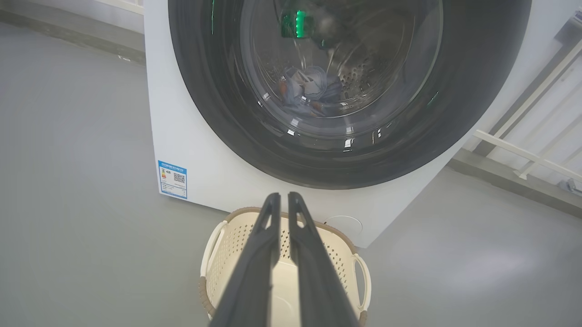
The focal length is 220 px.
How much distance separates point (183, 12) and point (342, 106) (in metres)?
0.31

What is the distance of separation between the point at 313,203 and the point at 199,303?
1.054ft

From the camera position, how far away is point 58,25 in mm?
1009

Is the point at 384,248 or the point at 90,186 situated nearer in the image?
the point at 90,186

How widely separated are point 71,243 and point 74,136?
40.5 cm

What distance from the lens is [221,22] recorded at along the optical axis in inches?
12.64

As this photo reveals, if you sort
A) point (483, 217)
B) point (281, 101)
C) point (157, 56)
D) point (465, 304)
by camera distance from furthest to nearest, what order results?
point (483, 217), point (465, 304), point (281, 101), point (157, 56)

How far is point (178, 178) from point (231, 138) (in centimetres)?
21.9

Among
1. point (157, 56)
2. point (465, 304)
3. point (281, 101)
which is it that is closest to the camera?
point (157, 56)

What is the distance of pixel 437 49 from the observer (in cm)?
31.2

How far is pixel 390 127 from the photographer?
0.38 m

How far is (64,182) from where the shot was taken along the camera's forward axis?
533 millimetres

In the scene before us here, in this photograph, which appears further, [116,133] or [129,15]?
[129,15]

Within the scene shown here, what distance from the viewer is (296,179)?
446 millimetres

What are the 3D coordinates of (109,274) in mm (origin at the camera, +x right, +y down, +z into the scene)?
(-364, 199, 420)

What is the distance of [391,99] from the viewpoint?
387mm

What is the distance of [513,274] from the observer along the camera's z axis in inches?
31.53

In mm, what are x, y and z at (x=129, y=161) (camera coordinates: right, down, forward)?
(-492, -40, 653)

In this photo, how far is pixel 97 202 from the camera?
523 mm

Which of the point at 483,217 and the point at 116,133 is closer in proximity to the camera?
the point at 116,133

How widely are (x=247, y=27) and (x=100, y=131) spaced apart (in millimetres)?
675

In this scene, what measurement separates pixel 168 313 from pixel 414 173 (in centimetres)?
56.2

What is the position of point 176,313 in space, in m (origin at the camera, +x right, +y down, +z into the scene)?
(-0.222, 0.266, 0.409)
